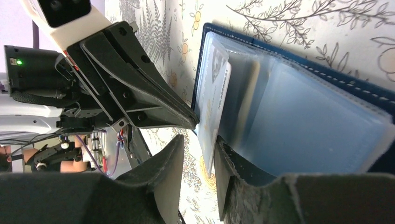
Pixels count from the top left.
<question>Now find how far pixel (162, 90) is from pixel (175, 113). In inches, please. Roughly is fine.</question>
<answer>1</answer>
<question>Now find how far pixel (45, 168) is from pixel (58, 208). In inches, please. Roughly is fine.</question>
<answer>63</answer>
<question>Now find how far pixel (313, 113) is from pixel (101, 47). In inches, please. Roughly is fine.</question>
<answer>7</answer>
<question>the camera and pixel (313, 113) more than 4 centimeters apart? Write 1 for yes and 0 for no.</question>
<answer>1</answer>
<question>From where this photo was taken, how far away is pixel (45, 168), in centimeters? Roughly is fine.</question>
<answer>126</answer>
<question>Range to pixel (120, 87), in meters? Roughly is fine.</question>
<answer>0.20</answer>
